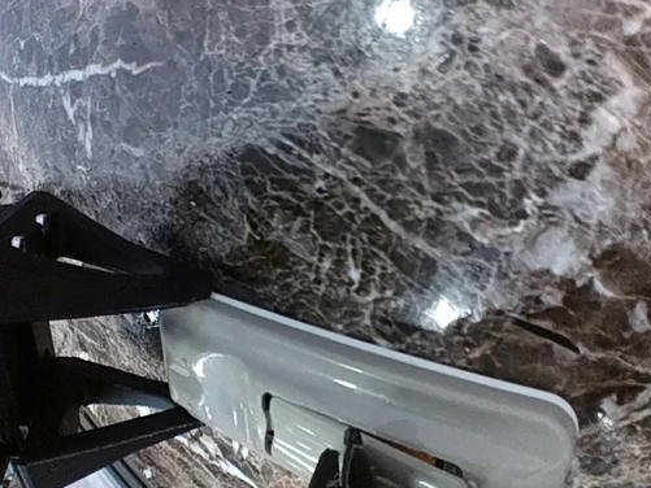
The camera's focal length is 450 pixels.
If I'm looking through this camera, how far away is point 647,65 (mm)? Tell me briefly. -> The distance between the lens and point 647,65 is 65mm.
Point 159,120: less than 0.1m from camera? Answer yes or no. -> no
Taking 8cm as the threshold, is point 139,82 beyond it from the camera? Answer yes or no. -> yes
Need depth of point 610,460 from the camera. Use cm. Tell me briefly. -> The estimated depth of point 610,460 from the camera is 8.5cm.
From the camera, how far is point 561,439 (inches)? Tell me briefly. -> Looking through the camera, point 561,439 is about 3.1in away.
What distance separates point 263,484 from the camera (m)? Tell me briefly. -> Seen from the camera, point 263,484 lies at a depth of 0.166m.
